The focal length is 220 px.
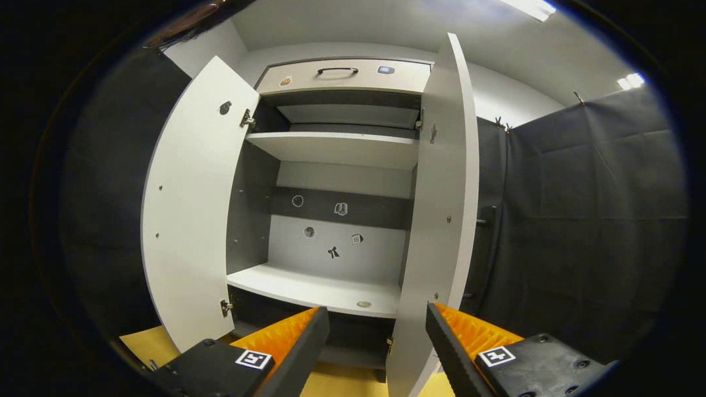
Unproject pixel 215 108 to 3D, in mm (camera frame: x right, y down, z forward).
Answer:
(-314, -232, 359)

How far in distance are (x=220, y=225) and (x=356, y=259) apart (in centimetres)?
47.4

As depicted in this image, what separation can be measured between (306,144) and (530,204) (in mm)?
1043

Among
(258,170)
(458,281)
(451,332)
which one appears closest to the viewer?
(451,332)

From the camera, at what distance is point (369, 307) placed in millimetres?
448

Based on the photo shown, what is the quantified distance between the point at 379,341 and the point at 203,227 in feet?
2.016

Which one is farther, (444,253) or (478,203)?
(478,203)

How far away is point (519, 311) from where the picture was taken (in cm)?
62.2

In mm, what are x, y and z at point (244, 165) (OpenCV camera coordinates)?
(-313, -111, 546)

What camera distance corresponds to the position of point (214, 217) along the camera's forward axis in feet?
1.405

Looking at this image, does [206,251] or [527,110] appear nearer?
[206,251]

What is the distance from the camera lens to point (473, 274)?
2.900ft

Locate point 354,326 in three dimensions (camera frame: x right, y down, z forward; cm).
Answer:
(-0.5, 48.9, 59.1)

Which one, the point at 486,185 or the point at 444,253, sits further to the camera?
the point at 486,185

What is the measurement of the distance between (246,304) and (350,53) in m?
1.856

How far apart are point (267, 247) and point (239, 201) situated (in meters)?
0.287

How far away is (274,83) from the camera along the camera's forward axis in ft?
1.683

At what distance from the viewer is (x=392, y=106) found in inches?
22.54

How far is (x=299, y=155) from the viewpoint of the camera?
67.8 cm

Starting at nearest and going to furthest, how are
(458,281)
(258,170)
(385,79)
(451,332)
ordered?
(451,332), (458,281), (385,79), (258,170)

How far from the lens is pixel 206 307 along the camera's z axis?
1.162ft

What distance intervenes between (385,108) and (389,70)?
0.145m

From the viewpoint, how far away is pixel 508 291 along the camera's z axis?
73.4cm
